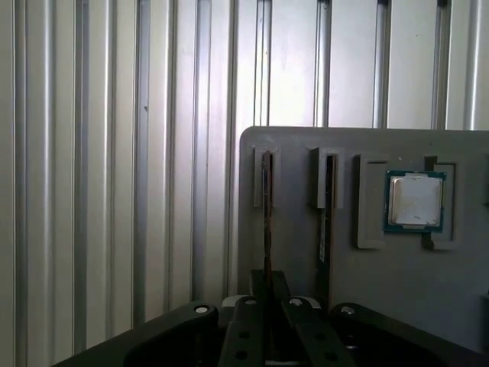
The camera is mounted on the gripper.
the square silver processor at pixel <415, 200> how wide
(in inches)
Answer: It's about 1.2 inches across.
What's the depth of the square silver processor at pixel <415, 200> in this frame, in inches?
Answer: Roughly 7.1 inches from the viewpoint.
